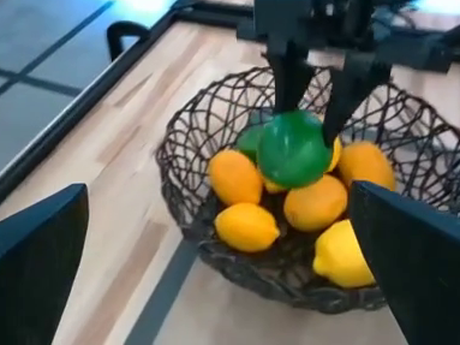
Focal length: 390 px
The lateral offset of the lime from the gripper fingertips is 0.087 m right.
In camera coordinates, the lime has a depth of 0.345 m.
